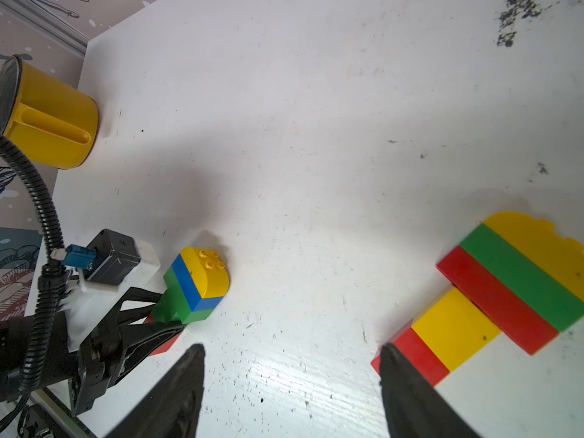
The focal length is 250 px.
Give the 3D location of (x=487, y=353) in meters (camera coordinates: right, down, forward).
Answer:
(0.135, 0.087, 0.171)

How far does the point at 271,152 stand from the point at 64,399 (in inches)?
20.58

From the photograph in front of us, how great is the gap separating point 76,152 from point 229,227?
0.42 metres

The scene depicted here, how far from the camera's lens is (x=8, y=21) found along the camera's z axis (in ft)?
1.76

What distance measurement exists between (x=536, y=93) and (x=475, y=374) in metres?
0.20

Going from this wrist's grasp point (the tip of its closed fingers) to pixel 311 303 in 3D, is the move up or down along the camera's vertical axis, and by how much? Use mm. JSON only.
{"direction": "down", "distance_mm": 26}

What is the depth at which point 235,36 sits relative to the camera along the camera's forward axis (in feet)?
1.15

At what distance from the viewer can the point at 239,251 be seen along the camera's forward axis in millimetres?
287

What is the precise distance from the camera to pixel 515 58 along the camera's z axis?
0.19m

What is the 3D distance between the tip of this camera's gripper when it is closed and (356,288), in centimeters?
13.7

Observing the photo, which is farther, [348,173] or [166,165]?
[166,165]

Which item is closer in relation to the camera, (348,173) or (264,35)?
(348,173)

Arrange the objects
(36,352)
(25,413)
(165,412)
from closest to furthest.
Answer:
(165,412) → (36,352) → (25,413)

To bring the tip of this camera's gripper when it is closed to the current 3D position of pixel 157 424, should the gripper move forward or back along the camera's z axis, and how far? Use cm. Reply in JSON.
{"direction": "back", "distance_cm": 3.2}

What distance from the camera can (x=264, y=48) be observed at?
319mm

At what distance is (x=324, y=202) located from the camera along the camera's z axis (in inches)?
9.73

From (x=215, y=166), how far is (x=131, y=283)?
0.556 feet

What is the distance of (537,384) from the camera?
0.16 m

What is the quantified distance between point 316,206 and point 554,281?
17.2cm

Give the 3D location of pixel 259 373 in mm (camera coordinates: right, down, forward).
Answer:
(-33, 147, 253)

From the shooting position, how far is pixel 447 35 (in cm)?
21.6

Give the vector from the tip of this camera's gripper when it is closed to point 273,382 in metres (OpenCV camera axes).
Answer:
(-0.019, 0.101, 0.148)

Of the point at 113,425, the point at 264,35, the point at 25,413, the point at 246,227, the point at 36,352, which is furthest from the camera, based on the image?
the point at 25,413

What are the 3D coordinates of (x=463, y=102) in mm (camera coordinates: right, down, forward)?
(142, -90, 202)

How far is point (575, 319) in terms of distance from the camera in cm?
13.2

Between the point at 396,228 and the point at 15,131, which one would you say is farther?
the point at 15,131

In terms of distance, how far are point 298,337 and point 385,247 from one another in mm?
115
